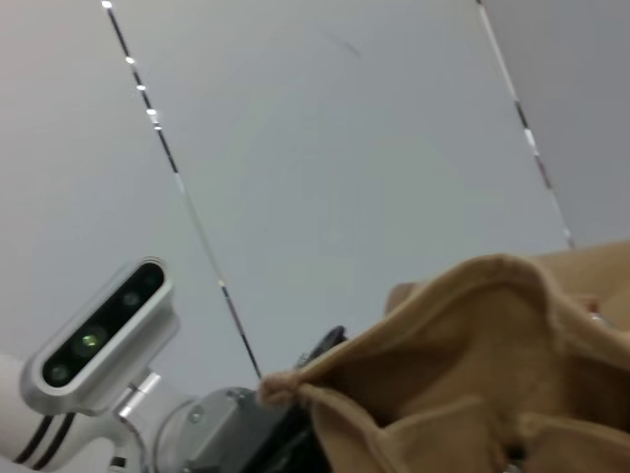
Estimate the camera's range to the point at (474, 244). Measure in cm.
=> 88.8 cm
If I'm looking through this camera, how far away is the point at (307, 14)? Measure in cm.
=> 83.8 cm
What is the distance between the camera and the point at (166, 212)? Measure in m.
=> 0.794 m
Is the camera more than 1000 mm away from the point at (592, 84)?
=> No
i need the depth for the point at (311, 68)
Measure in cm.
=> 83.9 cm
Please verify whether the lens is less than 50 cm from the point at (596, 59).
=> No
